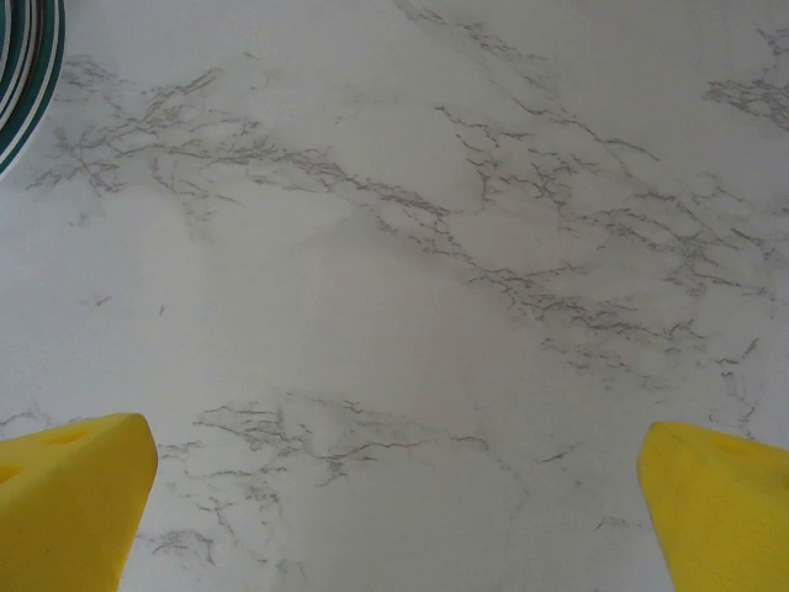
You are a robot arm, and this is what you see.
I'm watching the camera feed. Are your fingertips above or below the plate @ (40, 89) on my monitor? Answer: Below.
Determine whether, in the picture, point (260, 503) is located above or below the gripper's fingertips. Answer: Below.
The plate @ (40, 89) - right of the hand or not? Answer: No.
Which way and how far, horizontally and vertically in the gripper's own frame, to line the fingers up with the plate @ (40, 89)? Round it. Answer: Left by 14 cm, then up by 5 cm.
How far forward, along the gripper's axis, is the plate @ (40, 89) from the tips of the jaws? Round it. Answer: 13 cm.
